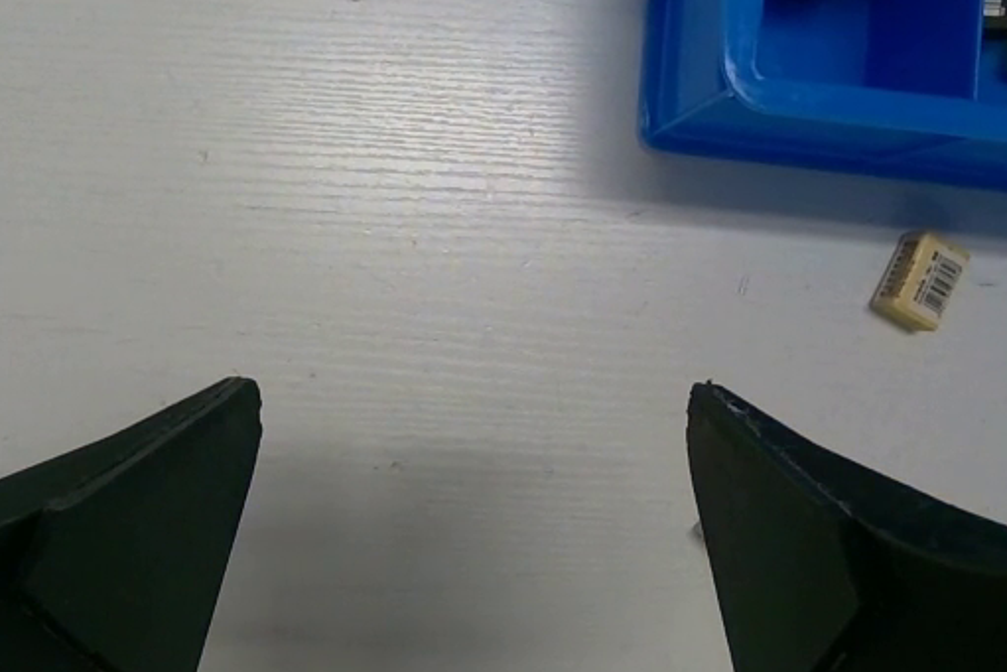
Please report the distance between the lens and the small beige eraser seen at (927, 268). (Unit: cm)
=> 28.5 centimeters
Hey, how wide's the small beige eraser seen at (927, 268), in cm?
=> 2.3 centimeters
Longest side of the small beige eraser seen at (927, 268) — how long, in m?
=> 0.034 meters
